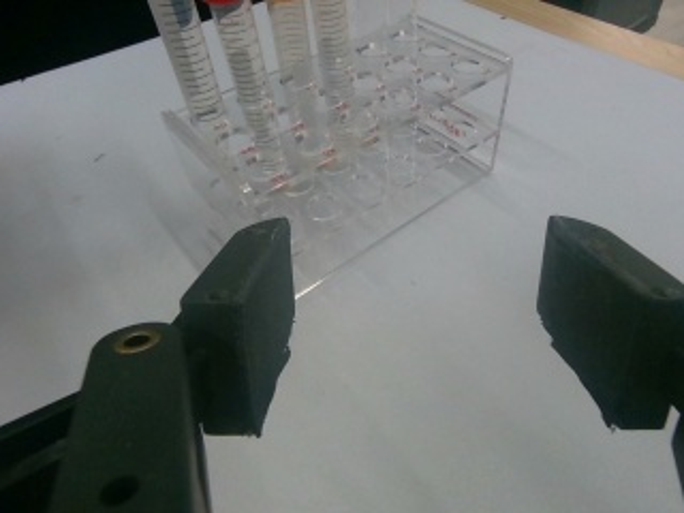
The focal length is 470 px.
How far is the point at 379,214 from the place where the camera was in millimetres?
262

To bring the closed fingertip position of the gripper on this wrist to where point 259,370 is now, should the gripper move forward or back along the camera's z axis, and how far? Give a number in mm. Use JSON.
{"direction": "back", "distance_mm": 29}

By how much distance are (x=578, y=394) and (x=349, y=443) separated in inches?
3.80

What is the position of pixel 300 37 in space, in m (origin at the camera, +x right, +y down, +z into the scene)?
(-0.019, -0.101, 0.216)

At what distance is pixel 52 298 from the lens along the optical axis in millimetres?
249

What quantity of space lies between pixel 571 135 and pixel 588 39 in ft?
0.65

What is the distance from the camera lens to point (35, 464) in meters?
0.06

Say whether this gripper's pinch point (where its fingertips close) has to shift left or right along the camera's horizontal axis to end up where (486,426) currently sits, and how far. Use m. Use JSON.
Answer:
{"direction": "right", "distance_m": 0.039}

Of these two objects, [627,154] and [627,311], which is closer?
[627,311]

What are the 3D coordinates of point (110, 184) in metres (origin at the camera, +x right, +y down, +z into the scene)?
(-0.145, -0.045, 0.306)

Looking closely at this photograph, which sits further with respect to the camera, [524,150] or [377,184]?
[524,150]

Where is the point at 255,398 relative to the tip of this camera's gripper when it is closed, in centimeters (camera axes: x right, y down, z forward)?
(-3.4, 1.5, -3.1)

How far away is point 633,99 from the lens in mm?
317

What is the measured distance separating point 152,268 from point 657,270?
0.24 m

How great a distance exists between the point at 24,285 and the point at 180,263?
0.08 metres

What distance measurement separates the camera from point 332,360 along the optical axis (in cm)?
20.8

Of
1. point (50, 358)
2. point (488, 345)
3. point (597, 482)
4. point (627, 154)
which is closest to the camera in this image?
point (597, 482)

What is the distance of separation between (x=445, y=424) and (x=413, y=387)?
20mm

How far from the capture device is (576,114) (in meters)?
0.31

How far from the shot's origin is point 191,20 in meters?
0.18

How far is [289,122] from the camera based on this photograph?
0.21 metres

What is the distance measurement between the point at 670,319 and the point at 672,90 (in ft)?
1.12

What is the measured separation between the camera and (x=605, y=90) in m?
0.33

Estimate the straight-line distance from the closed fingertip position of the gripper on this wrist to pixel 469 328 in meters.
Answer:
0.11

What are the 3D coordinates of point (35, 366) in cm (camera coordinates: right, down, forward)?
(-13.9, 5.0, 22.3)

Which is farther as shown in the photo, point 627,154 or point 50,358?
point 627,154

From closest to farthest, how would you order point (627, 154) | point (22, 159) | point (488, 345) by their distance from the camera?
point (488, 345), point (627, 154), point (22, 159)
